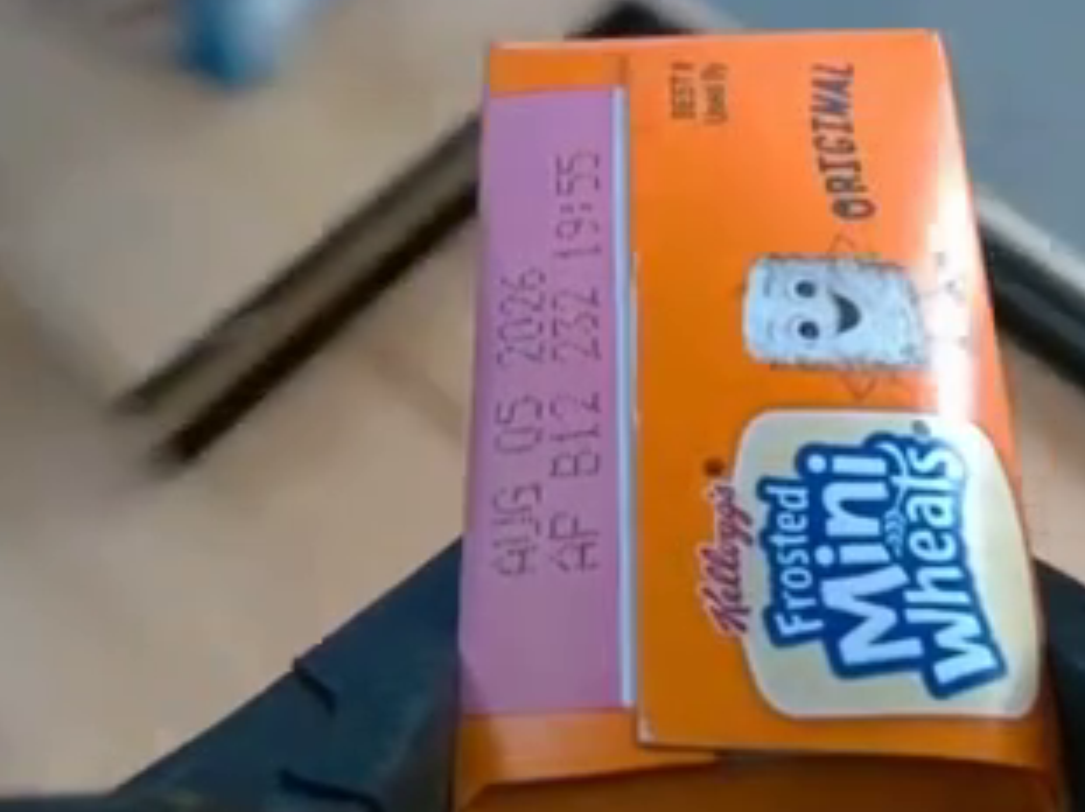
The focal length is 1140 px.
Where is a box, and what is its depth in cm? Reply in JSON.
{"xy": [754, 656], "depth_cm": 7.7}
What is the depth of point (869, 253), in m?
0.093
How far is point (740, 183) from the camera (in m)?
0.097
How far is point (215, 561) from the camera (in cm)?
31.4
